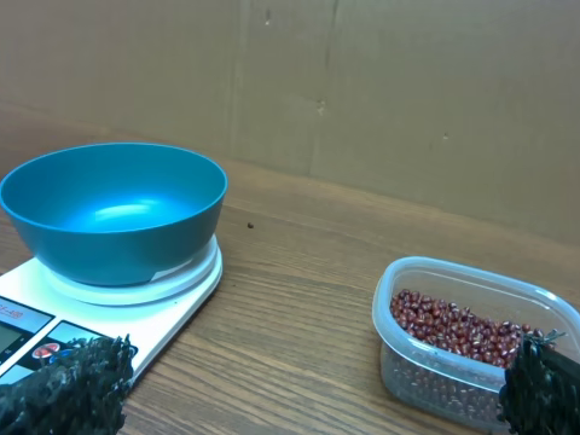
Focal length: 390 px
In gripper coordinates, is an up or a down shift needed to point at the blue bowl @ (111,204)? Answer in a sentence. For pointing at the blue bowl @ (111,204), the required vertical shift in gripper coordinates is down.
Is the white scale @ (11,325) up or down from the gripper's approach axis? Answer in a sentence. In the gripper's own frame, pointing straight at the white scale @ (11,325) requires the gripper to move down.
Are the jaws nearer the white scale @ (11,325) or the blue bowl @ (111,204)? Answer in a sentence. Among the white scale @ (11,325) and the blue bowl @ (111,204), the end effector's fingertips are closer to the white scale.
